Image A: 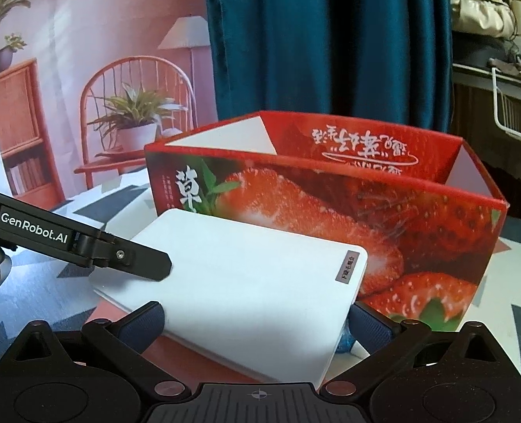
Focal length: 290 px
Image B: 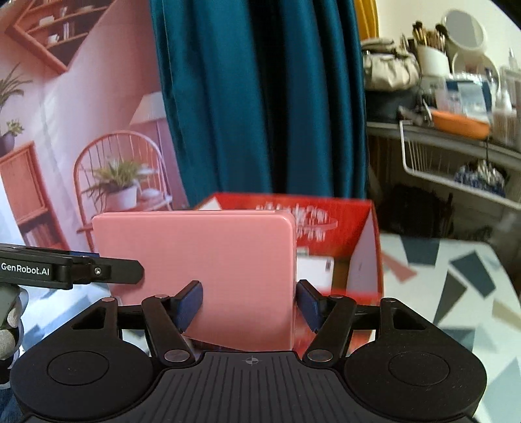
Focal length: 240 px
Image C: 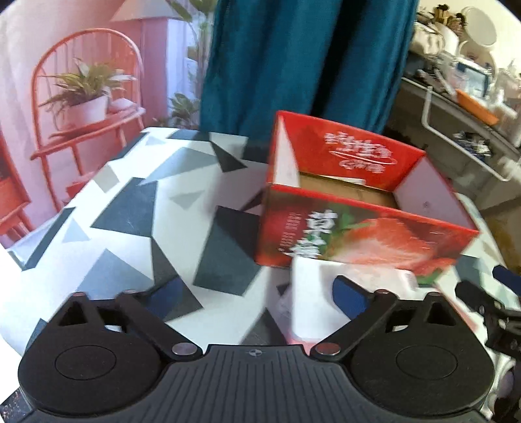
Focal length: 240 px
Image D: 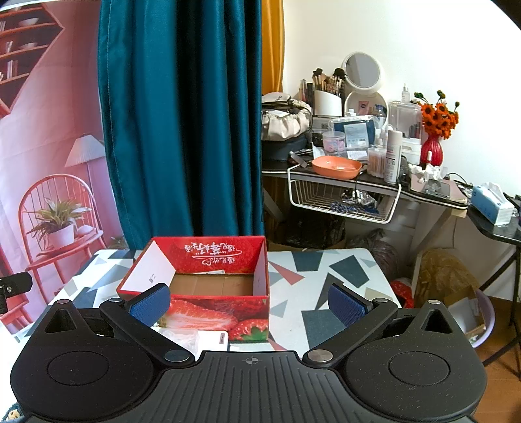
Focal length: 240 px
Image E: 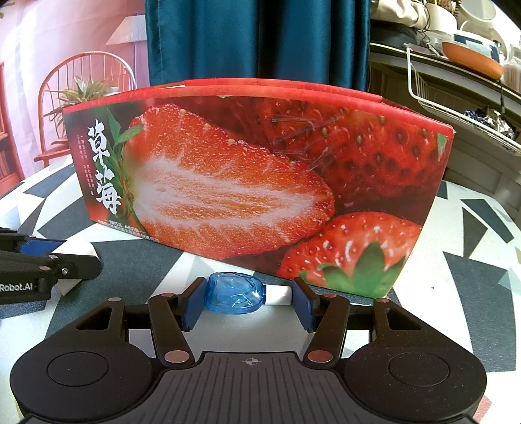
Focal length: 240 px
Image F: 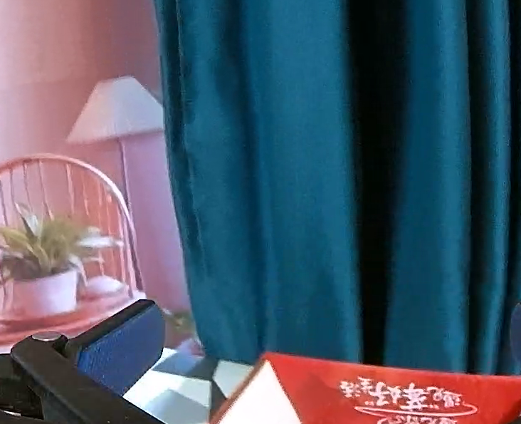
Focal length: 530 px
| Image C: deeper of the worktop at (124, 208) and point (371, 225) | the worktop at (124, 208) |
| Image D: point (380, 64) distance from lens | 776 millimetres |
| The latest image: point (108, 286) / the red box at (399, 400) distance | 769 millimetres |
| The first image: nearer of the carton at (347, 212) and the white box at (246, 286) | the white box |
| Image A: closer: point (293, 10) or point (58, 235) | point (58, 235) |
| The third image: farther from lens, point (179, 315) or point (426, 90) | point (426, 90) |
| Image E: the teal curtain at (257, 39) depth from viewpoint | 364 millimetres |
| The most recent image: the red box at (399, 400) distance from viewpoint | 540 millimetres |
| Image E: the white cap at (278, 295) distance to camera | 146 millimetres |
